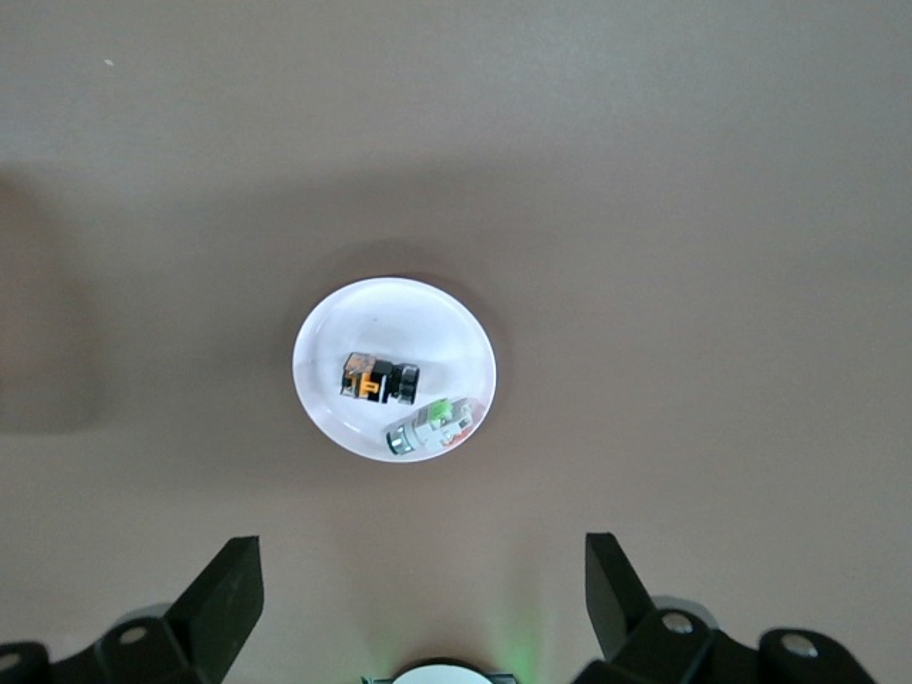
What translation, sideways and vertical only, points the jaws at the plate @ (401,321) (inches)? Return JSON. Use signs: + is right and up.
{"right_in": -1.5, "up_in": 1.6}
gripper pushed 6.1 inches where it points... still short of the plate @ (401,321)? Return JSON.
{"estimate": true}
